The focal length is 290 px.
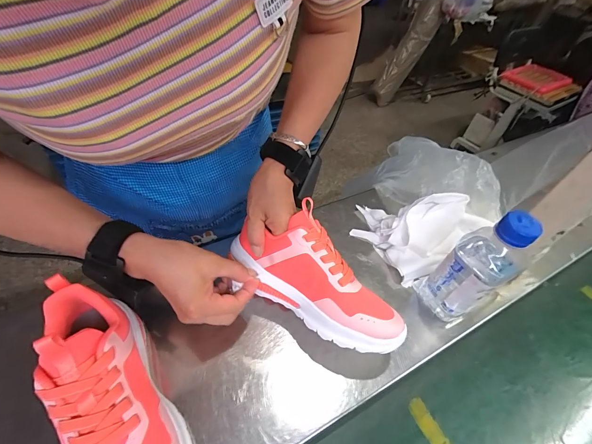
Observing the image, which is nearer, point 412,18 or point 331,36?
point 331,36

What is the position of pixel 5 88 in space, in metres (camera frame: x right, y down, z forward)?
(-0.170, -0.078, 0.166)

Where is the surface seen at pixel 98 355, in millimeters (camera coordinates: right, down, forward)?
(-155, 105, 225)

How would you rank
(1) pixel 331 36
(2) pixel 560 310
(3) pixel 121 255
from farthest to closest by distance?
(2) pixel 560 310 → (1) pixel 331 36 → (3) pixel 121 255

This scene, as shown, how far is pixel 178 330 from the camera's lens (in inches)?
15.60

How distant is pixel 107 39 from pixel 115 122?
5.1 centimetres

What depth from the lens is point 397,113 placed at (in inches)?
87.16

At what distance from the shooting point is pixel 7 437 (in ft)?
0.885

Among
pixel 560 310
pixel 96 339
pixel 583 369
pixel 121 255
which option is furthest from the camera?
pixel 560 310

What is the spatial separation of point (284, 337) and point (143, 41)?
1.019 feet

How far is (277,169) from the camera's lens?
32.7 centimetres

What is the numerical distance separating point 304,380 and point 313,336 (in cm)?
6.3

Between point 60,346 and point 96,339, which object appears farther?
point 96,339

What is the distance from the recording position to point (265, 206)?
12.50 inches

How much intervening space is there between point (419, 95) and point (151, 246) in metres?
2.494

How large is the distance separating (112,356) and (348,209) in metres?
0.386

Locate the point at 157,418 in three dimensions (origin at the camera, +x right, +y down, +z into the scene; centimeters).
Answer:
(-11.5, 16.3, 23.8)

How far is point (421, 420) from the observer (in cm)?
32.2

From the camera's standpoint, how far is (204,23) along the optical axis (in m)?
0.192

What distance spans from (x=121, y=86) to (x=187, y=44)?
0.052 meters

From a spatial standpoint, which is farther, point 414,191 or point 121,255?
point 414,191

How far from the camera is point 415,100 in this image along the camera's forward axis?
229.9 centimetres

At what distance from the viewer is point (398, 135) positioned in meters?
2.138
